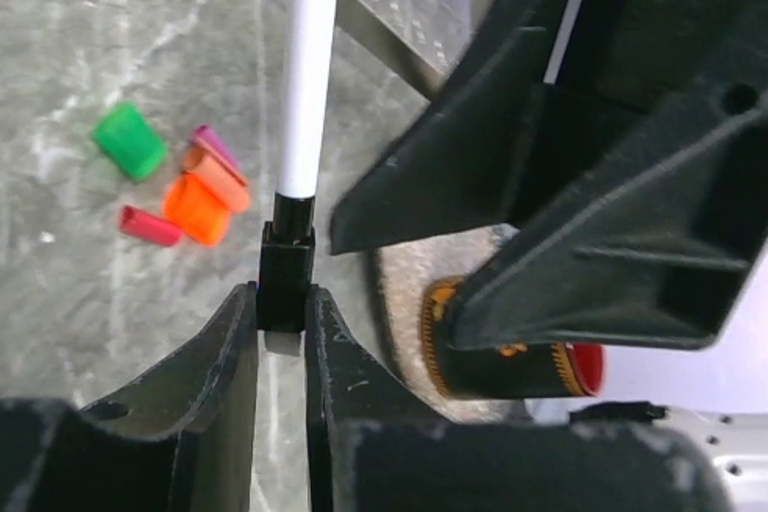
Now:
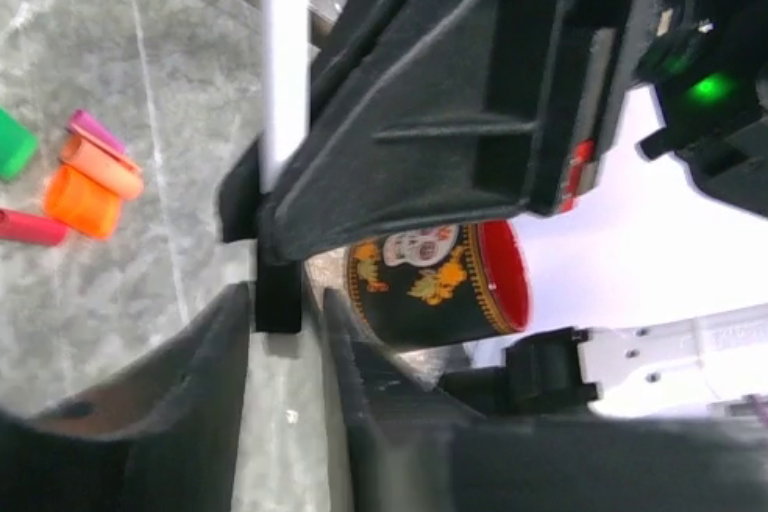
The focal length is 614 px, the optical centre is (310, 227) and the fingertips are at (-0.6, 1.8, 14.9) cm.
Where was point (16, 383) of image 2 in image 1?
[121, 367]
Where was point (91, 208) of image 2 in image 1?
[204, 216]
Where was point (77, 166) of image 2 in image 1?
[197, 176]
